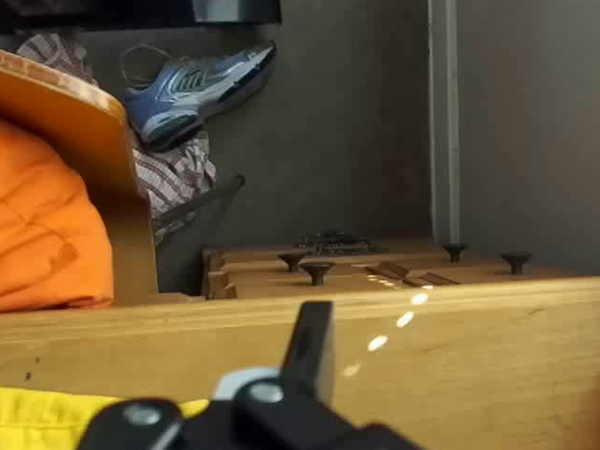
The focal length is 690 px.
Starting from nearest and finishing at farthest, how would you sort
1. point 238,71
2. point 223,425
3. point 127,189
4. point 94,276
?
point 223,425 → point 94,276 → point 127,189 → point 238,71

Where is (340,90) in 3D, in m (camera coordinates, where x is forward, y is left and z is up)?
(1.407, -0.084, 0.270)

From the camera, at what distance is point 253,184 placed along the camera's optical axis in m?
1.39

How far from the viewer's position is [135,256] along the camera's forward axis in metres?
0.59

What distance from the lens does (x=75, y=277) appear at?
0.49 metres

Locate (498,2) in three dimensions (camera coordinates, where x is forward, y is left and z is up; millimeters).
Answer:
(1046, -305, 342)

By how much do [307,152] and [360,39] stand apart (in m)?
0.25

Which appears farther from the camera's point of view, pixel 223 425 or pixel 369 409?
pixel 369 409

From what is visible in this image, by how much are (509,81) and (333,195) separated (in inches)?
19.32

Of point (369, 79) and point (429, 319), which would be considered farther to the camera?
point (369, 79)

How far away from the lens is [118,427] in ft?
0.35

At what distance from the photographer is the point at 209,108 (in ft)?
4.52

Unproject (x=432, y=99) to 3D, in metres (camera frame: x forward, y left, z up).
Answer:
(1.388, -0.270, 0.255)

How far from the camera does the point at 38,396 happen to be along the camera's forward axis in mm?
447

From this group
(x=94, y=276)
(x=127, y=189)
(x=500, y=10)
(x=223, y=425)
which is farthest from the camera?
(x=500, y=10)

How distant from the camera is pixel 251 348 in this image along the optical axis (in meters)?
0.47

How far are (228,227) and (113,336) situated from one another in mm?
927

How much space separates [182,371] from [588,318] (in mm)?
302

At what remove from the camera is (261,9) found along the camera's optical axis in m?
1.33

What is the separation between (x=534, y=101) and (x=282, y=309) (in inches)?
23.77

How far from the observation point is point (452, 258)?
100.5 cm

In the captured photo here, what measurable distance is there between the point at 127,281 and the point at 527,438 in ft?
1.12

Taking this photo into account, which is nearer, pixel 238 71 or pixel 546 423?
pixel 546 423
